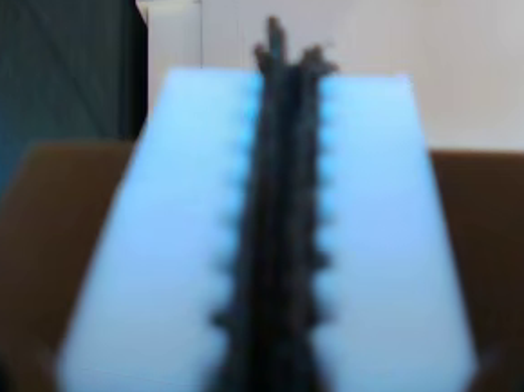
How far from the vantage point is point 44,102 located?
4.800 ft

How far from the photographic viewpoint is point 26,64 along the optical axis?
1412 mm

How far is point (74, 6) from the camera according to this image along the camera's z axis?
1717 mm

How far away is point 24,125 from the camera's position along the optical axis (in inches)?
53.81

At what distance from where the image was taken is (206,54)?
211.7 centimetres

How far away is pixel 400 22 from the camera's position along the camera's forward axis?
2.104m

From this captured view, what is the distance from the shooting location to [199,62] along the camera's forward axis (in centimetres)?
211.5
